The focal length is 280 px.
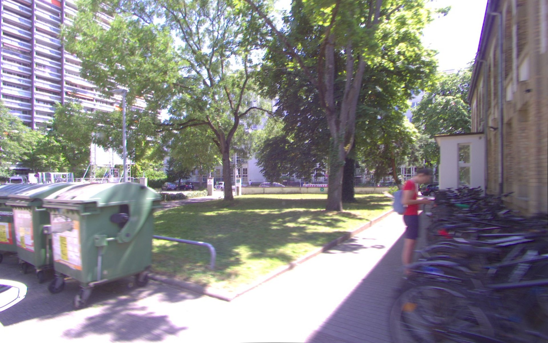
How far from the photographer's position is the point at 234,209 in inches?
513

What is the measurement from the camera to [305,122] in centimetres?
1892

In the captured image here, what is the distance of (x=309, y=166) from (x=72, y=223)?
1898cm

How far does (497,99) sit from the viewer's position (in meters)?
10.7

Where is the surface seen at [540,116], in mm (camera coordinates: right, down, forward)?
(5397, -1176, 5678)

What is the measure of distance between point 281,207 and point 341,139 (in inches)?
188

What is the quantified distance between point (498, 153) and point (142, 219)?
13929mm

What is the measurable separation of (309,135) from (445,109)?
18.9 metres

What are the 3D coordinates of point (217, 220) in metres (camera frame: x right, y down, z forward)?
(-1.95, 1.43, 9.62)

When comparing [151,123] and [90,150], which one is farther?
[90,150]

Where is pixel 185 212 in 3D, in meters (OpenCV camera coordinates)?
(-3.85, 1.49, 12.12)

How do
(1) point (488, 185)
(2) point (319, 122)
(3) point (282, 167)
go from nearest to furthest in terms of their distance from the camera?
(1) point (488, 185) → (2) point (319, 122) → (3) point (282, 167)

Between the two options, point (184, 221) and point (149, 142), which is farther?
point (149, 142)

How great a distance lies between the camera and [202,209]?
13.4 m

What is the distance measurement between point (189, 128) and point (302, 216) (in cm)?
1120

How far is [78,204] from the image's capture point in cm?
329

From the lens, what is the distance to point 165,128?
51.2 feet

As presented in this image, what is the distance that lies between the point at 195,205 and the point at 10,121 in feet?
130

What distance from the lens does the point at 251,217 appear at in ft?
33.2

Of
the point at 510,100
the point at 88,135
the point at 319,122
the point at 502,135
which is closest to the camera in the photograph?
the point at 510,100

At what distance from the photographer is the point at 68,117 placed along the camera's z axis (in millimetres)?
13007

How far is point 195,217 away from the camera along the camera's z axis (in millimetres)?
10568
